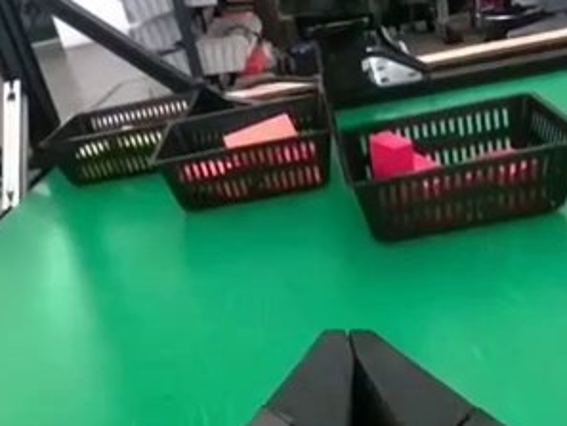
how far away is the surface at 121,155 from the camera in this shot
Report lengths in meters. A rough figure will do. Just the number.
0.61

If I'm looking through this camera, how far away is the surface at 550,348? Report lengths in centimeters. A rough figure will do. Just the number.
28

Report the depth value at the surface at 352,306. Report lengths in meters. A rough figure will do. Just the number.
0.35

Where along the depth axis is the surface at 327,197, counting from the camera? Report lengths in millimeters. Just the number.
486

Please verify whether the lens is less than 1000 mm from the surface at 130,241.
Yes.

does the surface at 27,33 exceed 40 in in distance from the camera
No.

